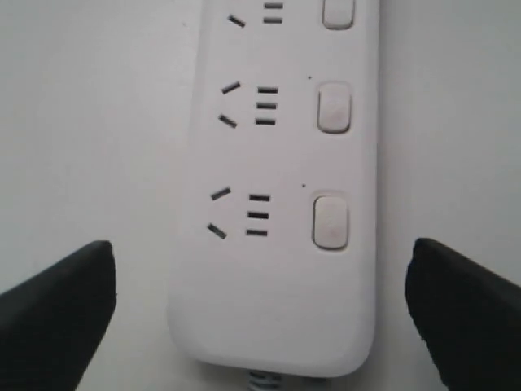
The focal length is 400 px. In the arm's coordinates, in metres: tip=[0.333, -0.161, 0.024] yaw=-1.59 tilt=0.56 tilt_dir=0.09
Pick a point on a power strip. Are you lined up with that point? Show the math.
Power strip: pixel (277, 270)
Going straight down, the gripper lands at: (267, 281)
Gap right in the picture ≈ 0.004 m
Gap up in the picture ≈ 0.003 m
Picture right, in the arm's axes = (cos(yaw), sin(yaw)) = (cos(-1.59), sin(-1.59)) = (-0.019, -1.000)
Picture up, in the arm's axes = (-sin(yaw), cos(yaw)) = (1.000, -0.019)
Move = gap right * picture right + gap up * picture up = 0.004 * (-0.019, -1.000) + 0.003 * (1.000, -0.019) = (0.003, -0.004) m
New position = tip + move = (0.333, -0.161) + (0.003, -0.004) = (0.336, -0.165) m
Distance to move = sqrt(0.003^2 + (-0.004)^2) = 0.005 m
Lined up (within 0.02 m)? 0.005 < 0.02, so yes
